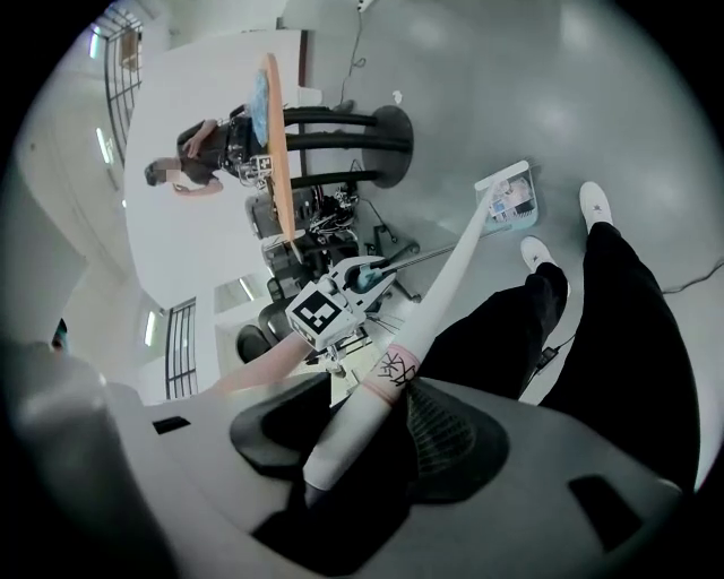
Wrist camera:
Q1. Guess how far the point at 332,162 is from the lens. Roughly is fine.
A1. Close to 165 cm.

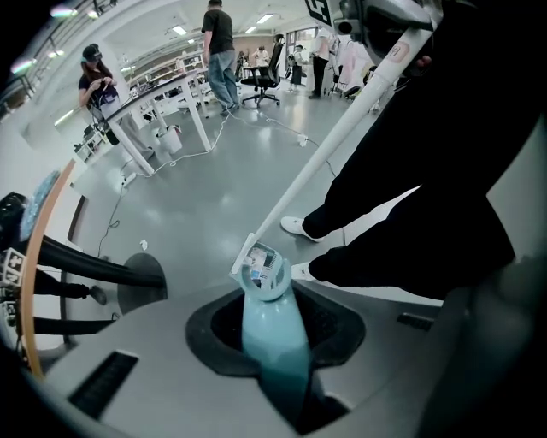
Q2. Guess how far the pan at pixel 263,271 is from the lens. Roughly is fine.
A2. Close to 70 cm.

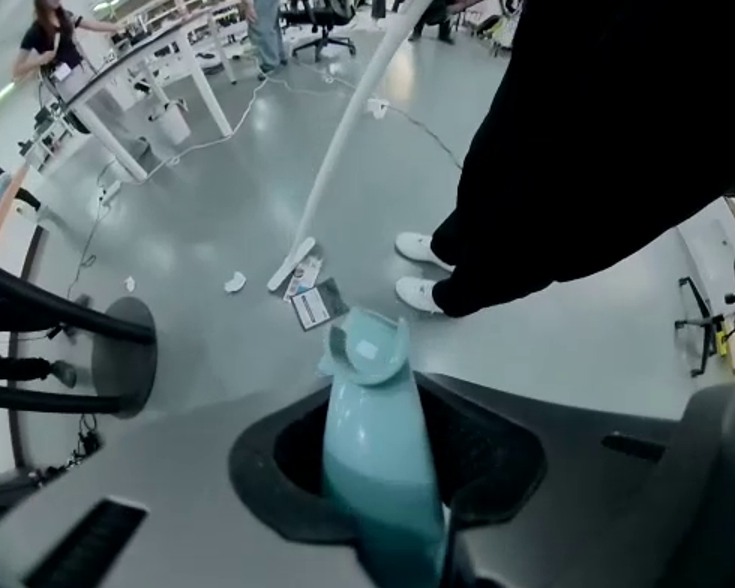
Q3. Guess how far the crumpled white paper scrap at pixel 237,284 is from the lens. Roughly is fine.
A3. Close to 84 cm.

